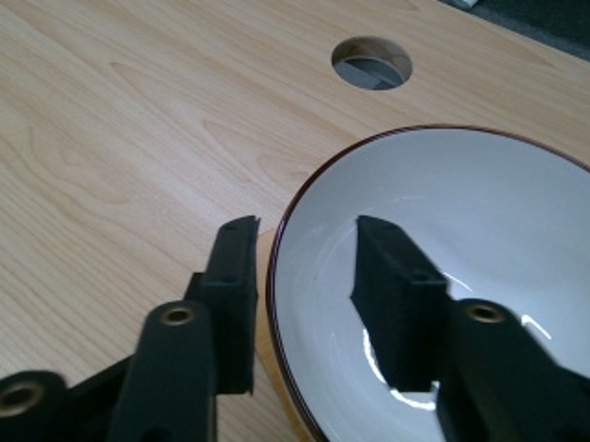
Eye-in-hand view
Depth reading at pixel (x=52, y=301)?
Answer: 16.2 cm
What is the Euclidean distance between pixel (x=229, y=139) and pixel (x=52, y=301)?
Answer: 11.3 cm
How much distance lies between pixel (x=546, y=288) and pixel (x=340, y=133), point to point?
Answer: 12.0 cm
